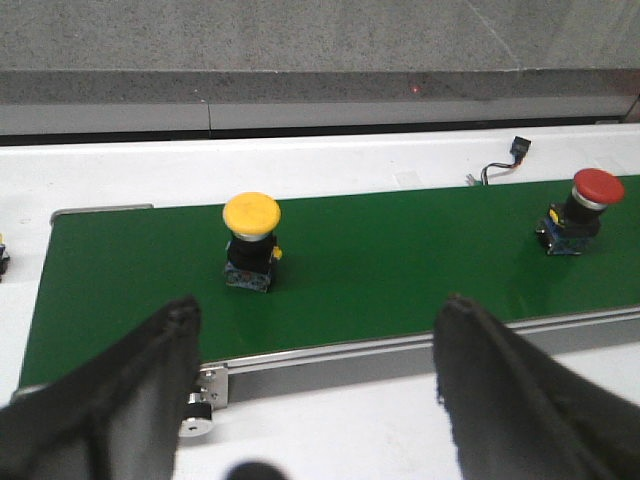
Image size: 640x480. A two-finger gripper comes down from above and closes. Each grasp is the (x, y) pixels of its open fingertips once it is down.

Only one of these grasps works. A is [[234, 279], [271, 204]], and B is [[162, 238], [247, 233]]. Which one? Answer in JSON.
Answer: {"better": "A", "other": "finger_hits_object"}

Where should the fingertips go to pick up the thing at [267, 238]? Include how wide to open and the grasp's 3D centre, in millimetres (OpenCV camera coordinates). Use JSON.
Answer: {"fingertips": [[209, 240], [292, 239]], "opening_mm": 59, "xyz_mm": [-50, 16, 354]}

